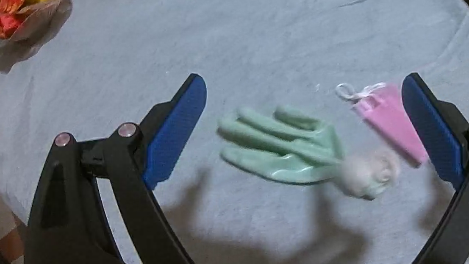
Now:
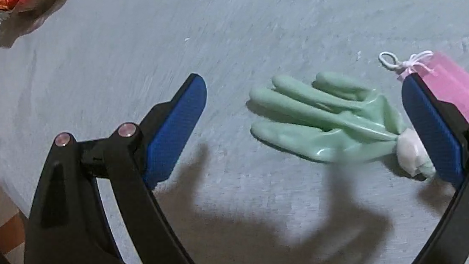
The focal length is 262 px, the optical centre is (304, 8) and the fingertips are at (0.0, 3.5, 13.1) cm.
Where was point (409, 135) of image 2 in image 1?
[354, 159]
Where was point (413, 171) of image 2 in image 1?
[358, 192]
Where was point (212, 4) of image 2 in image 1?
[191, 37]
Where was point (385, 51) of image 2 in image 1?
[343, 82]
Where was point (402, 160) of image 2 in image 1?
[347, 182]
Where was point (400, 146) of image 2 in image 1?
[345, 170]
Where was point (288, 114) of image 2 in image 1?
[250, 141]
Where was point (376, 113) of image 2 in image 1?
[325, 141]
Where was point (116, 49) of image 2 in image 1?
[106, 77]
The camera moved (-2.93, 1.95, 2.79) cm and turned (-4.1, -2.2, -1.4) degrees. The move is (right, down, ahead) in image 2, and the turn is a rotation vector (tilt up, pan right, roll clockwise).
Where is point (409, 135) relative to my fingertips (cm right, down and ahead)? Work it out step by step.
In image 1: (354, 159)
Lens distortion: too large to triangulate
Depth by eye ≈ 15.1 cm
Right of the camera ≈ 7.1 cm
Down from the camera ≈ 8.6 cm
From the fingertips = (right, down, depth) - fingertips = (7.1, 8.6, 15.1) - (0.0, 3.5, 13.1) = (7.1, 5.1, 2.0) cm
Between the fingers? no
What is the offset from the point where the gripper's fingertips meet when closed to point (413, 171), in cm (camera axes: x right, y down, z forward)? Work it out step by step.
In image 1: (358, 192)
Lens distortion: too large to triangulate
Depth by eye ≈ 14.3 cm
Right of the camera ≈ 7.5 cm
Down from the camera ≈ 11.3 cm
From the fingertips = (right, down, depth) - fingertips = (7.5, 11.3, 14.3) - (0.0, 3.5, 13.1) = (7.5, 7.8, 1.2) cm
Between the fingers? no
